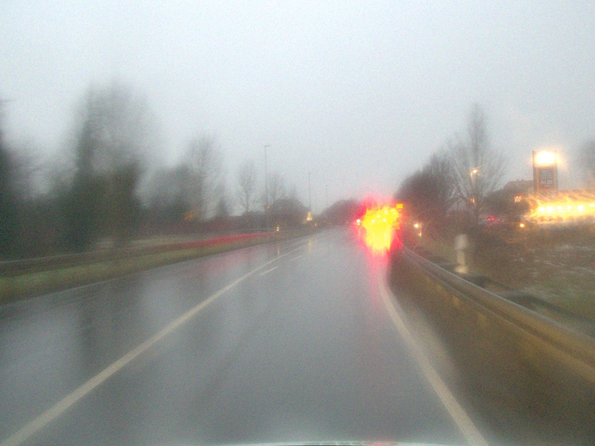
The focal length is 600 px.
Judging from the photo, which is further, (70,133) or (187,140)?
(187,140)

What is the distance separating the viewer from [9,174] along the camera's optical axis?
2200 inches

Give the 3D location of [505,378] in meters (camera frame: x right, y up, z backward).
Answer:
(2.16, -1.54, -6.17)

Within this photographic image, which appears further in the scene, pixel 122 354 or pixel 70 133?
pixel 70 133

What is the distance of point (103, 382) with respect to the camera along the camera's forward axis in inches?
227

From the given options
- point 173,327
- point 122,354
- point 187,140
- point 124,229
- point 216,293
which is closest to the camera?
point 122,354

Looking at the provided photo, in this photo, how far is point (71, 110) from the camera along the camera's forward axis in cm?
2600

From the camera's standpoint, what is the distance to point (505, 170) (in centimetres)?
2396

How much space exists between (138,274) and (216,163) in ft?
77.0

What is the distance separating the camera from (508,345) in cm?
777

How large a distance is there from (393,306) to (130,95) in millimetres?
18834

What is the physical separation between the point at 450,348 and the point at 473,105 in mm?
19003

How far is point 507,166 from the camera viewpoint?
23982mm

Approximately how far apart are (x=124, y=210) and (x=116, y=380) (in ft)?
70.4

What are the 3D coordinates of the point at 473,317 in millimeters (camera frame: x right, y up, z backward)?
(2886, -1484, -9739)

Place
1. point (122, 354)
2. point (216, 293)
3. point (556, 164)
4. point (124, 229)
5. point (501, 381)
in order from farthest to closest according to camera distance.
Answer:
point (556, 164) → point (124, 229) → point (216, 293) → point (122, 354) → point (501, 381)

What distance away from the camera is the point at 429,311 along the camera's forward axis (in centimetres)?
1018

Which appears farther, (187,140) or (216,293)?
(187,140)

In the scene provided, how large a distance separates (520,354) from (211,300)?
6018mm

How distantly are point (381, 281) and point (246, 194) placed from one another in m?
41.8

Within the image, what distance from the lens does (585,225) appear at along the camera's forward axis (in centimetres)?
5388

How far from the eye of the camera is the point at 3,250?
180ft

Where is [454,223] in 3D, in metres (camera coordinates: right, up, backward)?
(2.18, -0.01, -8.29)
